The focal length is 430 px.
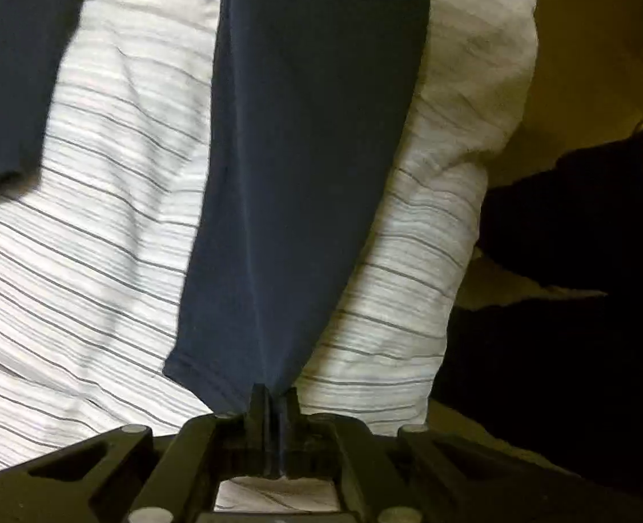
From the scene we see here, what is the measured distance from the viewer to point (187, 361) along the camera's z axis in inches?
7.82

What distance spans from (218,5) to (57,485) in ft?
1.019

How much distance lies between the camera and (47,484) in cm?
5.6

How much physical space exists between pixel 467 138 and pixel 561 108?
96.9 cm

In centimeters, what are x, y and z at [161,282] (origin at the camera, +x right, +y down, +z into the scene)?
(-9.1, 1.1, 22.9)

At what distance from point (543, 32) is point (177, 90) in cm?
122.9

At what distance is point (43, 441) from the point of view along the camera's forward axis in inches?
7.92

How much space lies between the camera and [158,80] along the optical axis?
0.250m

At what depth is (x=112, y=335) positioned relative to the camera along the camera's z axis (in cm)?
22.0

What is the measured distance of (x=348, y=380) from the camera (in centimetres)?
22.3

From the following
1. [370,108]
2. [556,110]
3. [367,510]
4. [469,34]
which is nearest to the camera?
[367,510]

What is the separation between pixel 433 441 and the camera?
0.282 feet

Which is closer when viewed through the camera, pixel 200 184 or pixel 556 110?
pixel 200 184

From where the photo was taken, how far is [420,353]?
0.760 ft

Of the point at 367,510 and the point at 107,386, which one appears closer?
the point at 367,510

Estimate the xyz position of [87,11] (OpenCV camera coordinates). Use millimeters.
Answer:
(-179, -208, 255)

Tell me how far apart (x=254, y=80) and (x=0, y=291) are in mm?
204

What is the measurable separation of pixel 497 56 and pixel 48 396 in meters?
0.396

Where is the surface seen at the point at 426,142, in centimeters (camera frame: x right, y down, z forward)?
(6.5, -7.4, 24.8)

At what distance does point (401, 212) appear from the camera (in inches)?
9.40

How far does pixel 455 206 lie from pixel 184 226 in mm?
163

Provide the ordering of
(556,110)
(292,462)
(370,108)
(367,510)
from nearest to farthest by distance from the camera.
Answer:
(367,510) < (292,462) < (370,108) < (556,110)

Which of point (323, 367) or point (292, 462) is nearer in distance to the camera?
point (292, 462)
